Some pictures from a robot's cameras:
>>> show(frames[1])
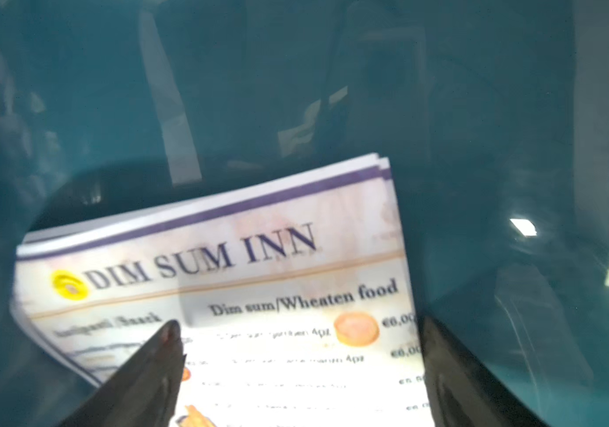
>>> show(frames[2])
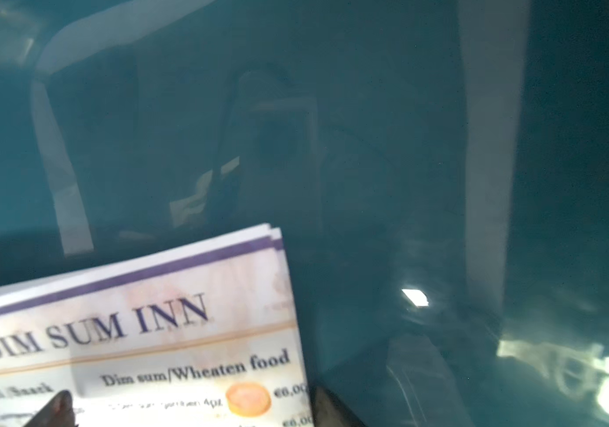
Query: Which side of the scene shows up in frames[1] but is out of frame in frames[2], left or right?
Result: left
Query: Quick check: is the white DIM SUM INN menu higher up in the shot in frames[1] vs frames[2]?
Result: yes
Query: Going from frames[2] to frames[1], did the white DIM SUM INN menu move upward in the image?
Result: yes
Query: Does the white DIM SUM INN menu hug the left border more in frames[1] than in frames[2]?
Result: no
